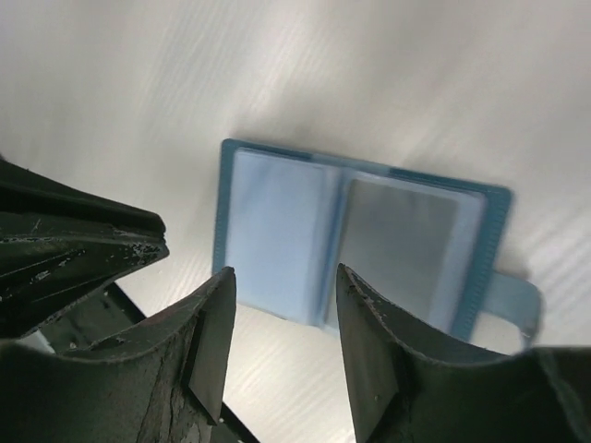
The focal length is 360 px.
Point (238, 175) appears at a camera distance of twenty-two centimetres.
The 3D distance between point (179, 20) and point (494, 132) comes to twenty centimetres.
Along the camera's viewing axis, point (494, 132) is sixteen centimetres out.
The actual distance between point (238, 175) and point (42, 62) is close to twenty-two centimetres.
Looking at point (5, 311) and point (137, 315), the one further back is point (137, 315).
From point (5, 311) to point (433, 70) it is twenty-two centimetres.
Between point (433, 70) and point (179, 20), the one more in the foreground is point (433, 70).
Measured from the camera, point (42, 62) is thirty centimetres away.
